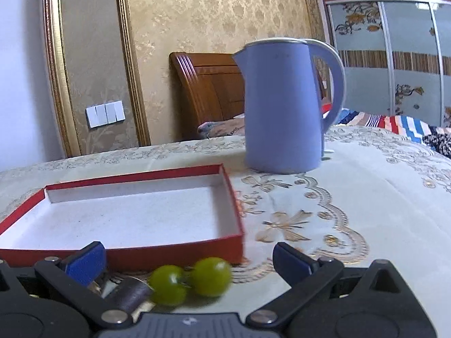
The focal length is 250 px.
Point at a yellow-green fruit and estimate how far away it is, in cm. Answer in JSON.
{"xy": [212, 274], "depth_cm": 18.3}
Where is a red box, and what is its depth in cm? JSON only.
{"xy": [179, 217], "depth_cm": 32.0}
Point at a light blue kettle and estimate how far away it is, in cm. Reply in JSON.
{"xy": [286, 125], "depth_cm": 39.2}
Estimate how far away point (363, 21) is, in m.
2.242
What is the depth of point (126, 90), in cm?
109.3
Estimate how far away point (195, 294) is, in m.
0.199
